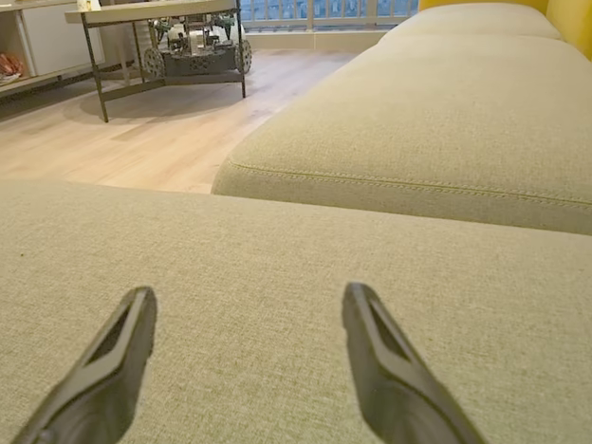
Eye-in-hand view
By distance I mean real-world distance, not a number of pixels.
How much is the distance from the point at (493,138) to the point at (12,159)?
164.6 centimeters.

From this vantage point, how far off is the point at (113,228)?
34.5 centimeters.

How far away does the point at (278,412) sit from the point where this was shot?
19.1 centimeters.

